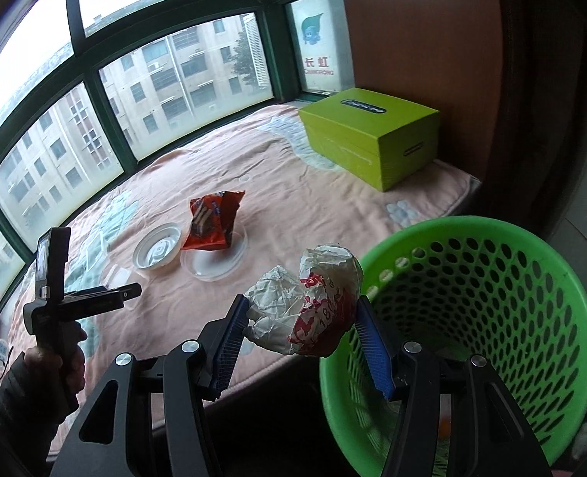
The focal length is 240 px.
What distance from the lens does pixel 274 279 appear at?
121 mm

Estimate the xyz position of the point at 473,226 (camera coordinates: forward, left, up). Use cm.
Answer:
(19.8, -18.9, 1.3)

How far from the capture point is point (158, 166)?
60.5 cm

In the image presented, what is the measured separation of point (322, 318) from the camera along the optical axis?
10.2 cm

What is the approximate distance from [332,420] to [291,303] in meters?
0.085

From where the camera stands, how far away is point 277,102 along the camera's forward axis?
0.791m

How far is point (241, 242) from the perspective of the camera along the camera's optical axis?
304 millimetres

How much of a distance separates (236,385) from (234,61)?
898 mm

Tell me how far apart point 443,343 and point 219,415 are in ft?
1.142

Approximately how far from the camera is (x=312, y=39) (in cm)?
78.3

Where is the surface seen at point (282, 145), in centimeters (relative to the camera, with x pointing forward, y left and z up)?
(48.9, 2.4, 20.1)

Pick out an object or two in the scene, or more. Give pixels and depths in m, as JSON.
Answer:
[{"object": "crumpled wrapper", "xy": [305, 303], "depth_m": 0.104}, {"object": "basket", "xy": [492, 237], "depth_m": 0.191}]

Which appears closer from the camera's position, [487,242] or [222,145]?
[487,242]

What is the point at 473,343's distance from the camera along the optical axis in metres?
0.267

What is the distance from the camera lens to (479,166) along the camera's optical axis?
28.2cm

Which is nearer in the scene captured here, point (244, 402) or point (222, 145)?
point (244, 402)

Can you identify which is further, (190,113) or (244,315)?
(190,113)

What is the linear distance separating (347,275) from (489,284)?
0.794 ft
